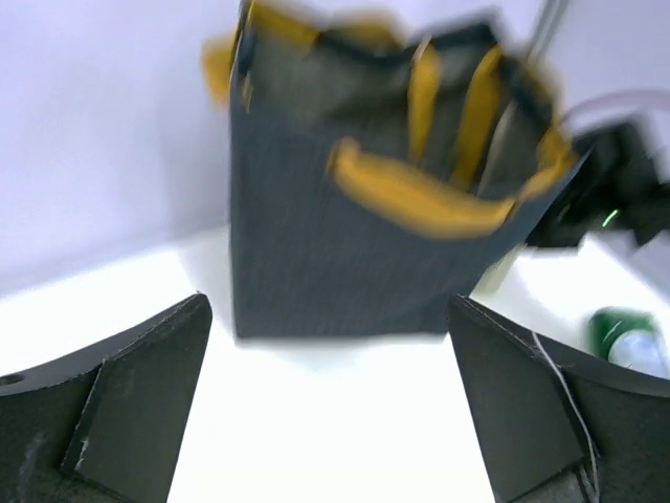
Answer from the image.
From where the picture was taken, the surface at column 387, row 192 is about 30 centimeters away.
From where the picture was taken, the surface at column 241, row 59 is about 35 centimeters away.
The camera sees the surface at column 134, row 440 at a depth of 9 centimeters.
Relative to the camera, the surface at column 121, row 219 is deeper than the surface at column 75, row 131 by 12 centimeters.
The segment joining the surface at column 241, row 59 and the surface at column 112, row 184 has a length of 34 centimeters.
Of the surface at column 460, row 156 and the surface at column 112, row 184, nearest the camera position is the surface at column 460, row 156.
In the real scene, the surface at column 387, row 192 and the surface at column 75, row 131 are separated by 43 centimeters, point to point.
